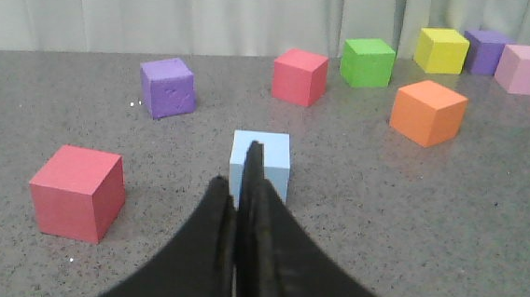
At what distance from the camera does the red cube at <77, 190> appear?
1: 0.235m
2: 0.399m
2
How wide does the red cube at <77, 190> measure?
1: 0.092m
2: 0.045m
1
